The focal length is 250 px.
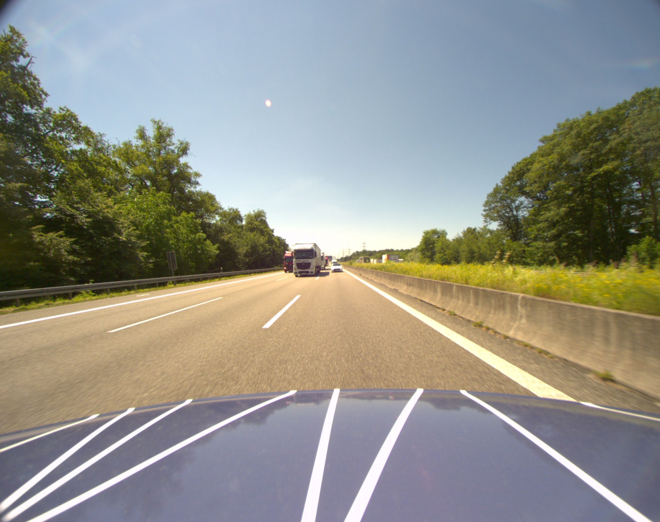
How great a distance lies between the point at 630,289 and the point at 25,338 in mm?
13147

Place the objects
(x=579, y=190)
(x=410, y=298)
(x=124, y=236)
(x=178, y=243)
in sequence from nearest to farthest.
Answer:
(x=410, y=298) → (x=124, y=236) → (x=178, y=243) → (x=579, y=190)

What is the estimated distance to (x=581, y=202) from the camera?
119 ft

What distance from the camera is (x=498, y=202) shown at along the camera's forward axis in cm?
7045

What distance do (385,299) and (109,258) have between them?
23235 mm

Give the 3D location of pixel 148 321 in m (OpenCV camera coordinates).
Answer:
(-5.63, 1.89, 7.79)

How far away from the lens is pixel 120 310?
1007cm

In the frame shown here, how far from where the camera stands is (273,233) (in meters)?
75.3

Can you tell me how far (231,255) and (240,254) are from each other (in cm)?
464

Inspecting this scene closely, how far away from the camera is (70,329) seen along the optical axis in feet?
23.1

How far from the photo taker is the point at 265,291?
14803 millimetres

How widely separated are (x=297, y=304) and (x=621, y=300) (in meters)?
8.71

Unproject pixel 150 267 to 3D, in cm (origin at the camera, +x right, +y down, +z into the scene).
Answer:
(-2036, 77, 2851)

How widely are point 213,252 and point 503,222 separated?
265 ft

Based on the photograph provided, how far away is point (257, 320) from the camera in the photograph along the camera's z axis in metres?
7.34

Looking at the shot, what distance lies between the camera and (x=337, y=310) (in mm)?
8443

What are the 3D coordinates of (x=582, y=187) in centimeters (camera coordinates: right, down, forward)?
(4131, -1200, 3912)

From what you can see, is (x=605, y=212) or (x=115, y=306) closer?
(x=115, y=306)

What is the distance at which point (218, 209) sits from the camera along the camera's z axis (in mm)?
48330

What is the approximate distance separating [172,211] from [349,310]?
29133 mm

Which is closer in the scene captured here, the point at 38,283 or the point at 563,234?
the point at 38,283

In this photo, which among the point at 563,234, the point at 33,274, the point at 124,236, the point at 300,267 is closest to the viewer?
the point at 33,274
